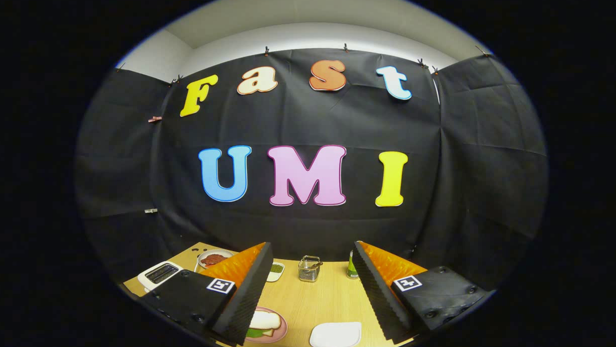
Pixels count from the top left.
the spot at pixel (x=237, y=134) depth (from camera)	75.9 centimeters
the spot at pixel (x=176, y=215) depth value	79.1 centimeters
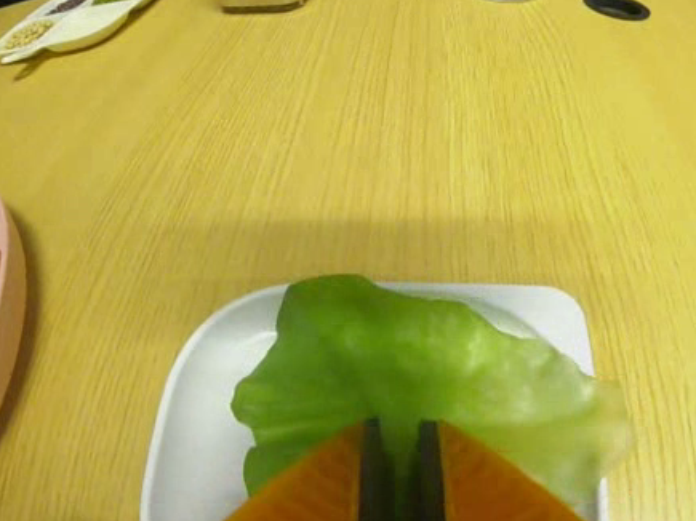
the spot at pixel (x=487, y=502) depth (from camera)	10.0 centimeters
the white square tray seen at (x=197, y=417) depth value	16.5 centimeters
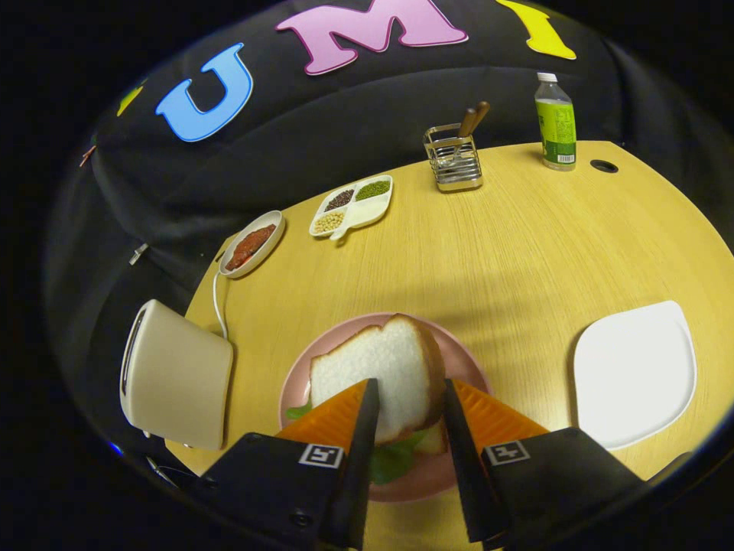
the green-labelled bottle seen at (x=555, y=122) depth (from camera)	22.0 centimeters
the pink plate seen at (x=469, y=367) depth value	16.4 centimeters
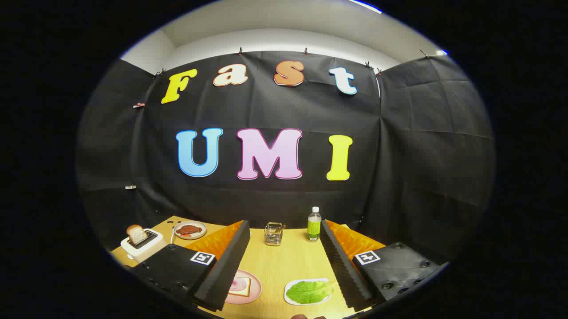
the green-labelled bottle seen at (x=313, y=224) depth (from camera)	58.2 centimeters
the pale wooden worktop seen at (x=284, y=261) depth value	45.2 centimeters
